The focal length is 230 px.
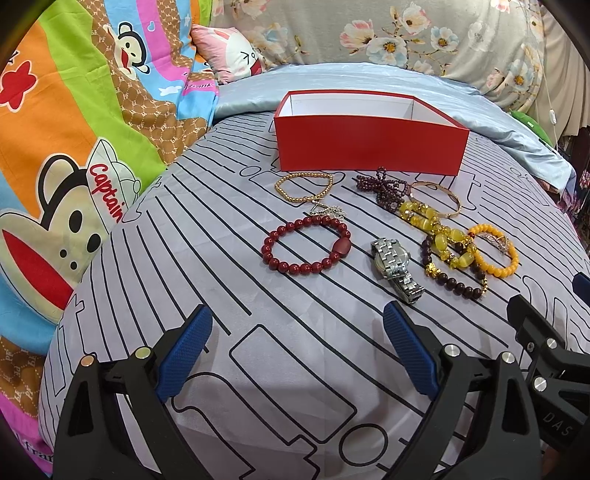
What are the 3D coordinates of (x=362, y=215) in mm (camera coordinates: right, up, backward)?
(58, 21, -190)

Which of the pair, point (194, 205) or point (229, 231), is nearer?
point (229, 231)

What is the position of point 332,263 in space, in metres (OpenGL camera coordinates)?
(0.025, -0.016, -0.156)

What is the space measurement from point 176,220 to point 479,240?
294mm

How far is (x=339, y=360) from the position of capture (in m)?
0.110

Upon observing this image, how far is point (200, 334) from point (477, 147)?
491mm

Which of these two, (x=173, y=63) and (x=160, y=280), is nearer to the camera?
(x=160, y=280)

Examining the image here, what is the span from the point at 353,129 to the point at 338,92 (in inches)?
7.13

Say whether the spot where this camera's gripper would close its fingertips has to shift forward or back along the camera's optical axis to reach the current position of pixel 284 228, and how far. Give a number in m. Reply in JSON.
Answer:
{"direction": "forward", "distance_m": 0.052}

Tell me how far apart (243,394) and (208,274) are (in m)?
0.091

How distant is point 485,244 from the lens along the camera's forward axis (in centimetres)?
15.4

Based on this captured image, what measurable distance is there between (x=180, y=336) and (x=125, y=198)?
0.260m

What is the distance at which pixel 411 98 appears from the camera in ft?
1.004

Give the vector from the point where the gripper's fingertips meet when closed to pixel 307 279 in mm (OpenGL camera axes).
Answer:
(8, 8, -20)

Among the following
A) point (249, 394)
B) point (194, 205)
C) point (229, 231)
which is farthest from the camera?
point (194, 205)

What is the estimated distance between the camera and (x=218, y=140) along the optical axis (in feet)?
1.141

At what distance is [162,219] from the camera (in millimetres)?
209

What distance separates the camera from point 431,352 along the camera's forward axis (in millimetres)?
66

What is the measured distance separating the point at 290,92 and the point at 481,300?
1.271 ft

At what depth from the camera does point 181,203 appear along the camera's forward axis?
225mm

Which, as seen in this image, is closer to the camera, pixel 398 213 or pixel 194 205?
pixel 398 213

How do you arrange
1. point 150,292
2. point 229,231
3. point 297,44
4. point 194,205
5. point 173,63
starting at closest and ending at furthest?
point 150,292 < point 229,231 < point 194,205 < point 173,63 < point 297,44

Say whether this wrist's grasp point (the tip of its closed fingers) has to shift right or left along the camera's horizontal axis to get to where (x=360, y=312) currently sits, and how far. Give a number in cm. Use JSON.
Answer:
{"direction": "right", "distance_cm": 4.0}

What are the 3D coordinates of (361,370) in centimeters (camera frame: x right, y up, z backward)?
(3.6, -7.1, -10.4)

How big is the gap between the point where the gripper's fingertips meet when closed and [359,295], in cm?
4.2

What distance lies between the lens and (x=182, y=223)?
0.202 m

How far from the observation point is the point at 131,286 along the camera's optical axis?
153mm
